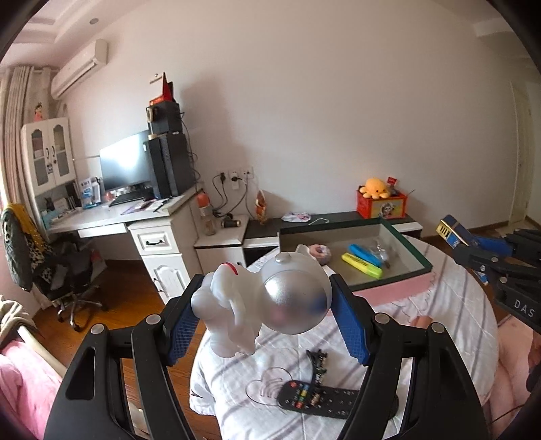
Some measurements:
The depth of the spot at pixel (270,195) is 1.42 m.
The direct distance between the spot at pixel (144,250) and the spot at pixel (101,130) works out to 1.24 m.
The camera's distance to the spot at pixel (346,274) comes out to 0.39 m.
